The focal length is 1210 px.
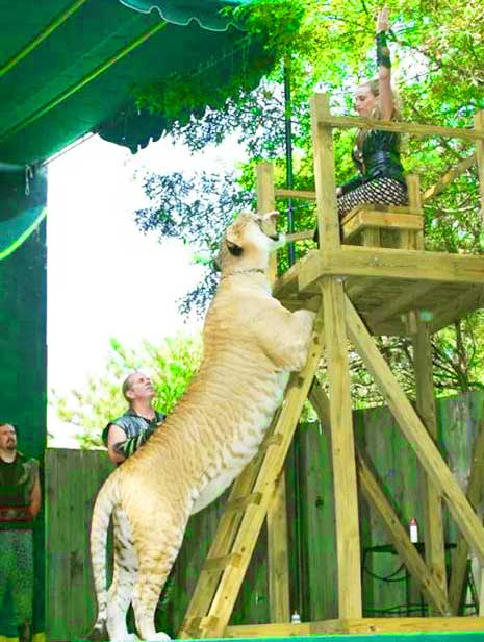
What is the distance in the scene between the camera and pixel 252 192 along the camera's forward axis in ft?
40.8

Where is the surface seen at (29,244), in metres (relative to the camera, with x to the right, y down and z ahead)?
(-1.89, -0.68, 10.80)

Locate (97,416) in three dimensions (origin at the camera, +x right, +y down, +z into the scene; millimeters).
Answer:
(-3009, 1981, 25219)

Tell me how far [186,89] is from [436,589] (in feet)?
20.2

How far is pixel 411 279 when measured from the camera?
6.15m

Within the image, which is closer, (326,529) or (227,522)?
(227,522)

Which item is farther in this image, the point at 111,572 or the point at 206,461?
the point at 111,572

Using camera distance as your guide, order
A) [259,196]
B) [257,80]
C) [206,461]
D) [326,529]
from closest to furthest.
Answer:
[206,461] → [259,196] → [326,529] → [257,80]

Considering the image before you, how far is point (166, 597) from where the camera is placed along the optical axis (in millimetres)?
7727

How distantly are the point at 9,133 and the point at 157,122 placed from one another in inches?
66.1

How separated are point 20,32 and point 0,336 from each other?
2716mm

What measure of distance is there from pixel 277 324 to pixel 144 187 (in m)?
7.55

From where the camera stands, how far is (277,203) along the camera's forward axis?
11789mm

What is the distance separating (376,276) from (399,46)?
4.92 metres

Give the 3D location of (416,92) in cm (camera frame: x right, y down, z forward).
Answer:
(150, -196, 1038)

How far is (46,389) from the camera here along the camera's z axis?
10.7 metres

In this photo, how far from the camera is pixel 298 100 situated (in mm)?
11391

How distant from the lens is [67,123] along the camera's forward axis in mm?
10539

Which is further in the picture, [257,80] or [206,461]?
[257,80]

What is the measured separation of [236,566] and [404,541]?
4.80 feet

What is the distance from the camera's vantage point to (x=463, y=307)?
6.97 meters

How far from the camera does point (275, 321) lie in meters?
6.08

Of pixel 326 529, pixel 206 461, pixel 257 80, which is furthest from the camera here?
pixel 257 80
